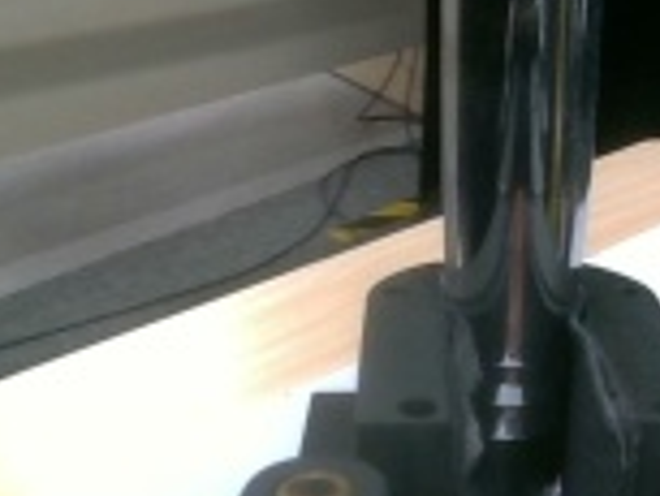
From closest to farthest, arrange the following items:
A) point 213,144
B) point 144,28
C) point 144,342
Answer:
point 144,342 < point 144,28 < point 213,144

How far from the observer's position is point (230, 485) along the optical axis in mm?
357

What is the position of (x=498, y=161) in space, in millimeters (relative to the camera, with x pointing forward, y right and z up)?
(82, 15, 8)

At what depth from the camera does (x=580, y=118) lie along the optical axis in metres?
0.082

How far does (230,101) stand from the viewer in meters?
1.865

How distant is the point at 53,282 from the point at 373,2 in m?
0.791

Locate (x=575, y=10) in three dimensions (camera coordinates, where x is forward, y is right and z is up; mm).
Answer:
(78, 21, 20)

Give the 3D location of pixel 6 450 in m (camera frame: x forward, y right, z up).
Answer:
(0.401, -0.134, -0.085)

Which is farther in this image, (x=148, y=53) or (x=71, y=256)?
(x=71, y=256)

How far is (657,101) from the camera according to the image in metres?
1.337

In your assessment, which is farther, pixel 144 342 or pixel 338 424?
pixel 144 342

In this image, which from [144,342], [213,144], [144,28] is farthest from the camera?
[213,144]

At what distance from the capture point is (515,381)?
3.47 inches

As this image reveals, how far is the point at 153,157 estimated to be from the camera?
179.9 cm

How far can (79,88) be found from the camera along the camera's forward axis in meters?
1.520

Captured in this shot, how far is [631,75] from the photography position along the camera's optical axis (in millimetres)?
1374

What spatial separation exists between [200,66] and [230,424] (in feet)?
4.351

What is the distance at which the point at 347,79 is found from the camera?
6.652 ft

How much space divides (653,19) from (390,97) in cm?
88.3

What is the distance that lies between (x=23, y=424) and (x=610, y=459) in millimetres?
377

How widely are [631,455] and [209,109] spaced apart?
1808 mm

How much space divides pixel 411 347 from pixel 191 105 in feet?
5.311

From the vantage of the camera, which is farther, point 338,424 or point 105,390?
point 105,390
